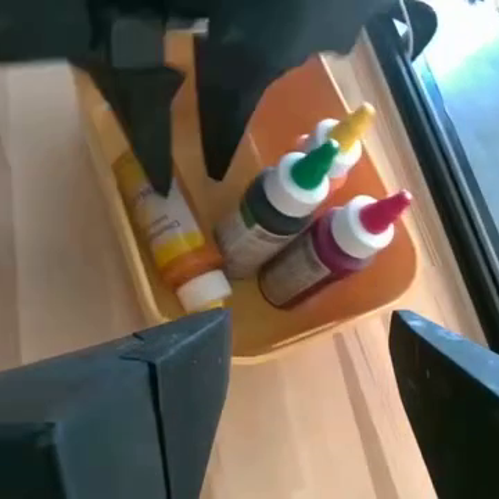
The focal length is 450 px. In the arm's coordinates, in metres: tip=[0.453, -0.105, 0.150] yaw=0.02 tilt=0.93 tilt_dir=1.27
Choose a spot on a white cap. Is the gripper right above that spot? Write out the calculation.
White cap: pixel (205, 289)
Where the gripper would land: (180, 418)
Error right in the picture ≈ 0.000 m
Error up in the picture ≈ 0.062 m
Picture right, in the arm's axes = (cos(yaw), sin(yaw)) = (cos(0.02), sin(0.02)) = (1.000, 0.020)
Picture up, in the arm's axes = (-sin(yaw), cos(yaw)) = (-0.020, 1.000)
Move = error right * picture right + error up * picture up = 0.000 * (1.000, 0.020) + 0.062 * (-0.020, 1.000) = (-0.001, 0.062) m
Goal = tip + move = (0.453, -0.105) + (-0.001, 0.062) = (0.452, -0.043) m
Length of the move = sqrt((-0.001)^2 + 0.062^2) = 0.062 m
Lined up (within 0.02 m)? 0.062 >= 0.02, so no
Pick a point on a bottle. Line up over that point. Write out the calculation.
Bottle: pixel (351, 233)
Where the gripper would land: (180, 418)
Error right in the picture ≈ 0.051 m
Error up in the picture ≈ 0.072 m
Picture right, in the arm's axes = (cos(yaw), sin(yaw)) = (cos(0.02), sin(0.02)) = (1.000, 0.020)
Picture up, in the arm's axes = (-sin(yaw), cos(yaw)) = (-0.020, 1.000)
Move = error right * picture right + error up * picture up = 0.051 * (1.000, 0.020) + 0.072 * (-0.020, 1.000) = (0.050, 0.073) m
Goal = tip + move = (0.453, -0.105) + (0.050, 0.073) = (0.503, -0.032) m
Length of the move = sqrt(0.050^2 + 0.073^2) = 0.088 m
Lined up to begin with (within 0.02 m)? 0.088 >= 0.02, so no
